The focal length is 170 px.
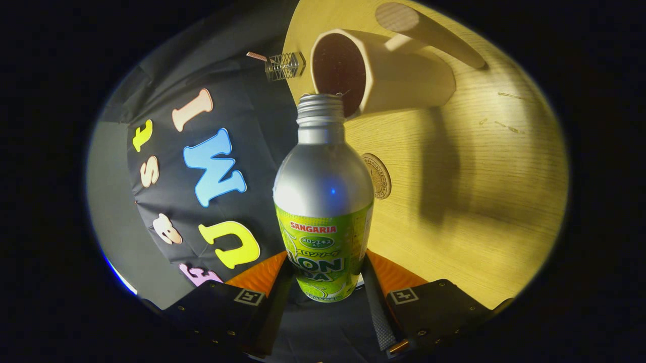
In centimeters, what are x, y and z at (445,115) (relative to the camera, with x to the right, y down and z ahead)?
(12.6, -8.9, 12.7)

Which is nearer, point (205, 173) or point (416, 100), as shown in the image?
point (416, 100)

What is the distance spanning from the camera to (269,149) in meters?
0.690

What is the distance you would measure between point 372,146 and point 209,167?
0.735m

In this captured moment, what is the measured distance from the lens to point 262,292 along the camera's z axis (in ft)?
0.242

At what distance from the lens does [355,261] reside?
0.108 metres

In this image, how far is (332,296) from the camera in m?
0.119

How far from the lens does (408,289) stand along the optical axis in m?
0.067

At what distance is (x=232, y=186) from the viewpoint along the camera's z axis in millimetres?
674

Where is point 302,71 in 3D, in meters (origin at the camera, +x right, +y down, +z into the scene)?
(-0.082, -0.422, 0.393)

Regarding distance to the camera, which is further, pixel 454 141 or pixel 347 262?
pixel 454 141

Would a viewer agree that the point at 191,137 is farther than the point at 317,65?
Yes

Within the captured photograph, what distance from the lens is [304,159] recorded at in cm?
8.5

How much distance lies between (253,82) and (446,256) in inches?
40.38

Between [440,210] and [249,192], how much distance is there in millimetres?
720

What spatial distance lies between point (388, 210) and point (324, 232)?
0.271 m

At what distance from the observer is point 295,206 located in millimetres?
84

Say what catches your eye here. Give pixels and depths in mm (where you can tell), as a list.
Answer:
- cup (384, 75): 68 mm
- round coaster (379, 175): 297 mm
- bottle (323, 201): 81 mm
- table (480, 201)
